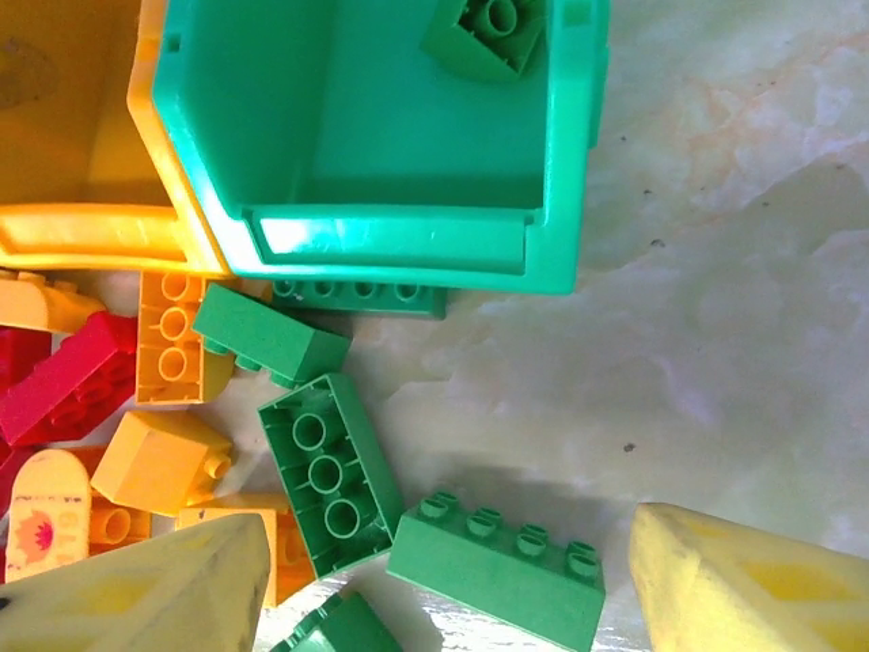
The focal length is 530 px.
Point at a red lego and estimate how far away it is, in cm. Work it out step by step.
Position in the image: (74, 390)
Edge pixels: (12, 445), (136, 333)
Apparent size = sqrt((136 - 12)^2 + (445 - 333)^2) = 167 px
Actual size: about 6.6 cm
Distance from the camera = focal length * actual size / apparent size = 530 * 6.6 / 167 = 20.9 cm
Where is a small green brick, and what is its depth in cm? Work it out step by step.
Position in the image: (303, 295)
Edge pixels: (274, 291), (446, 303)
Apparent size = sqrt((446 - 274)^2 + (303 - 291)^2) = 172 px
Actual size: about 6.4 cm
Distance from the camera = focal length * actual size / apparent size = 530 * 6.4 / 172 = 19.7 cm
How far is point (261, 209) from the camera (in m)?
0.175
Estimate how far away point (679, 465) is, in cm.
17.5
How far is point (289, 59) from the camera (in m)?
0.198
